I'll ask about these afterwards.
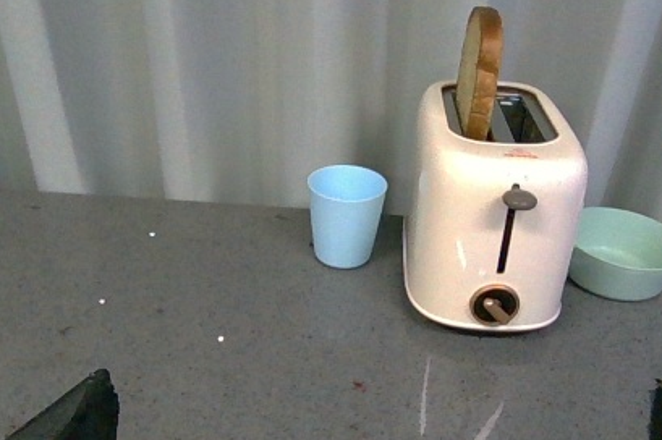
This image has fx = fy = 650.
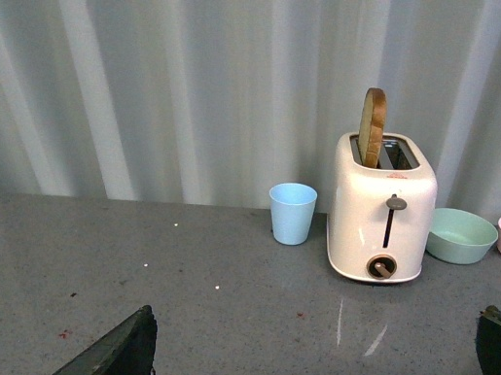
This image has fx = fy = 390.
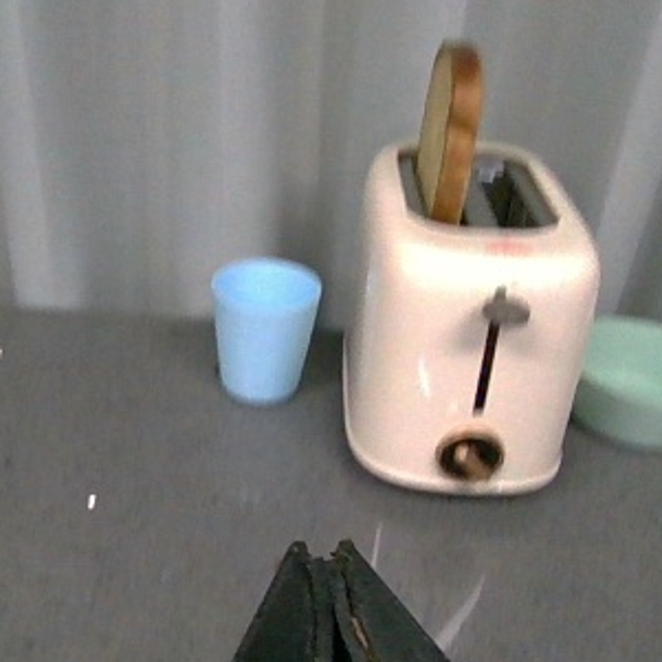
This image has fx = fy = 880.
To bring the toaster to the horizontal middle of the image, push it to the left.
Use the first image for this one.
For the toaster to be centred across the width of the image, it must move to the left.
